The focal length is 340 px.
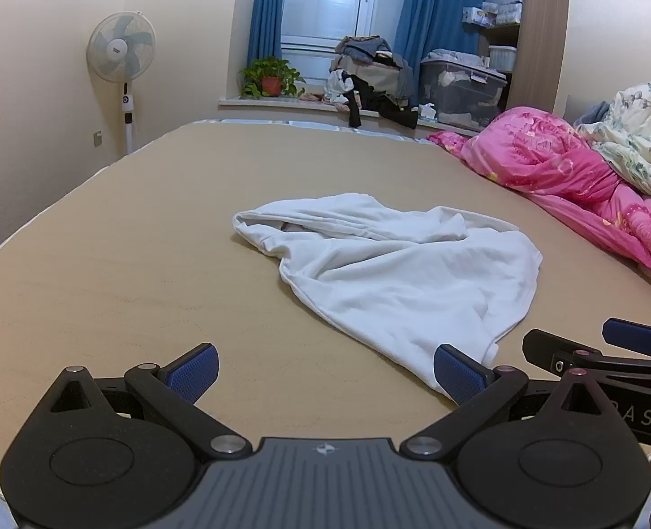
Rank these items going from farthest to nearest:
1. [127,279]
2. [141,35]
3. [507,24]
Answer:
[507,24], [141,35], [127,279]

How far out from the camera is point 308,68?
7.609 feet

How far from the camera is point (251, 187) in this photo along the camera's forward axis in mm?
703

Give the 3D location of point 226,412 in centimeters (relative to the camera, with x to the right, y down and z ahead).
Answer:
(-8.5, 12.6, 25.8)

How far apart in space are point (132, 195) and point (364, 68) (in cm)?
192.8

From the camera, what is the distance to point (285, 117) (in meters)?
1.963

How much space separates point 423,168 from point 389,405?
94.8 centimetres

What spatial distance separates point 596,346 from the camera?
1.226ft

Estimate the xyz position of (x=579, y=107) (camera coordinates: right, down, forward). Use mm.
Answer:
(1453, -906, 1350)

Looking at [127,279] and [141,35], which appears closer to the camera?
[127,279]

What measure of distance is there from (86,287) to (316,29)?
268.7 centimetres

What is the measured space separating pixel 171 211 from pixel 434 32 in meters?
2.693

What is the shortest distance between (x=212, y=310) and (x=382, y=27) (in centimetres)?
280.4

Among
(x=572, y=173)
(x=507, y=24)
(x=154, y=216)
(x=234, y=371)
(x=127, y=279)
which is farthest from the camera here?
(x=507, y=24)

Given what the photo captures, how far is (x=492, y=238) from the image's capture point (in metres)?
0.537

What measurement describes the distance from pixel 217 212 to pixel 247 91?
1894 millimetres

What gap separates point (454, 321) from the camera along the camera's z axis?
14.20 inches

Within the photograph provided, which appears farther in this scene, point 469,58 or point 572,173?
point 469,58

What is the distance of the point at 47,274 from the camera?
1.205ft

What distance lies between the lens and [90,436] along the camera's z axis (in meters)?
0.052

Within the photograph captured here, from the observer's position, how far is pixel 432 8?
203.4 cm

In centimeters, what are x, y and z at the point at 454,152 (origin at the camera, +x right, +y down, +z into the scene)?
(58.1, -50.9, 138.0)

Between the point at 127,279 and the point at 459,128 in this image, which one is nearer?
the point at 127,279
